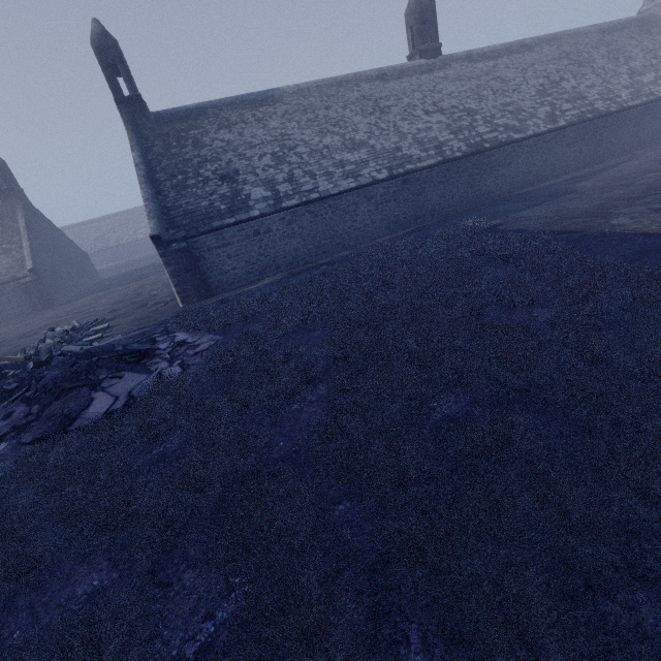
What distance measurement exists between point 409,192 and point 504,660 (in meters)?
18.5

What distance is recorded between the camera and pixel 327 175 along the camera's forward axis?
16656 millimetres

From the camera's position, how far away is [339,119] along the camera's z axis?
1872cm

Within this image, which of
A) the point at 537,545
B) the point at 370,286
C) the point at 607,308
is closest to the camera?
the point at 537,545

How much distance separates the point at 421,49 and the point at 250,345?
24996 millimetres

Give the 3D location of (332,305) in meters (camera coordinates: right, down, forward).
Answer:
(0.04, -0.71, 9.34)

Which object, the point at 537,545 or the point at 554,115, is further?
the point at 554,115

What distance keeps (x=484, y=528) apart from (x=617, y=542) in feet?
3.35

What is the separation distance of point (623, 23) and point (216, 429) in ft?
138

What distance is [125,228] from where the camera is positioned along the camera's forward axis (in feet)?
223

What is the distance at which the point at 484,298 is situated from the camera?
716 centimetres

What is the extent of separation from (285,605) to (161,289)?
71.2ft

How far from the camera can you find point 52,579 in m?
3.95

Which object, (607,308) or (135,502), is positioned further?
(607,308)

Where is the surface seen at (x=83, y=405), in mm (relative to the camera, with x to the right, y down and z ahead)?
(-5473, 1657, 7312)

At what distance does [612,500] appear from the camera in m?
2.86

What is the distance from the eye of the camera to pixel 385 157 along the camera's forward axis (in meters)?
17.5

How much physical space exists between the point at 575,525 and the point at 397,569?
5.23 feet

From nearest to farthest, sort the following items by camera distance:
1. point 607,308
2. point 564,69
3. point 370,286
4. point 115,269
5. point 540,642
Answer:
point 540,642 < point 607,308 < point 370,286 < point 564,69 < point 115,269

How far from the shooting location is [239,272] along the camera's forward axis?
1585 cm

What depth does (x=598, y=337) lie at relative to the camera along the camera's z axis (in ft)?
16.0

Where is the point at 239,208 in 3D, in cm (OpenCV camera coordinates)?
(-424, -568, 1534)

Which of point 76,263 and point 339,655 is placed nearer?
point 339,655
